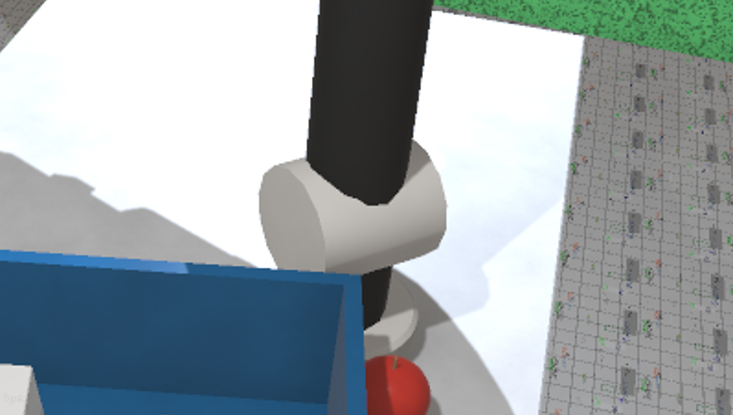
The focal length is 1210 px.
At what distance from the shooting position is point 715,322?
8.149 feet

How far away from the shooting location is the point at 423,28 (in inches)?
31.06

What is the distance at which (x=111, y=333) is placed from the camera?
33.41 inches

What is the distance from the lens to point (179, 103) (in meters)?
1.216

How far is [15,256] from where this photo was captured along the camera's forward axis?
31.95 inches
